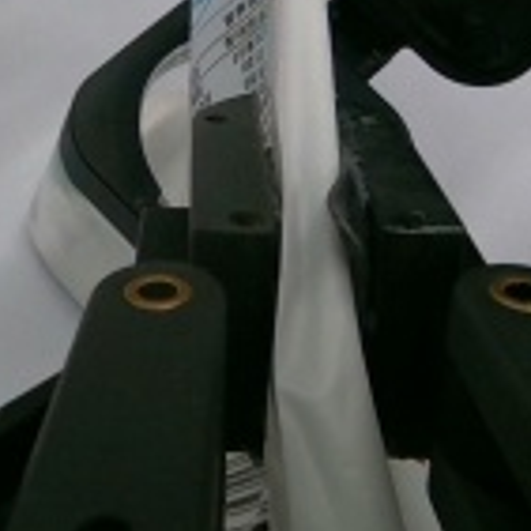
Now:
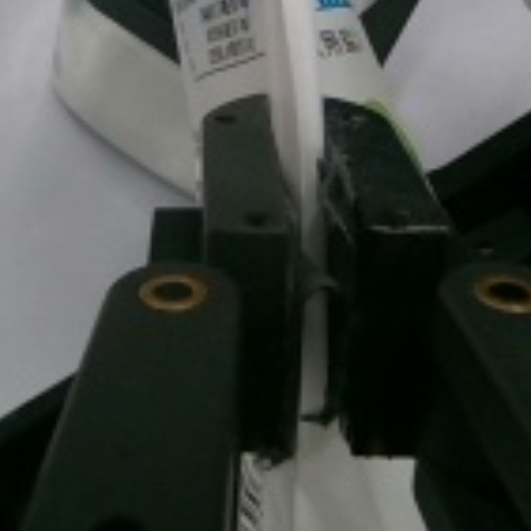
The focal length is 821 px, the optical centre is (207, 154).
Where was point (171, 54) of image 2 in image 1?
[134, 243]
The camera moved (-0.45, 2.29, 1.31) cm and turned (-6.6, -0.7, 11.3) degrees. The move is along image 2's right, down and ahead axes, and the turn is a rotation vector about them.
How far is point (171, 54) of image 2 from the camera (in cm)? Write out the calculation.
Same point in image 1: (134, 243)
Lens distortion: small
Corrected for the turn = (134, 243) rotated by (6.6, 0.7, -11.3) degrees = (154, 160)
Shift in y = 160 - 54 = 106 px
Pixels from centre = 160 - 154 = 6 px
Depth = (focal length * move down - pixels from centre * move ahead) / shift = (821 * 2.29 - 6 * 1.31) / 106 = (1880.09 - 7.86) / 106 = 1872.23 / 106 = 17.7 cm
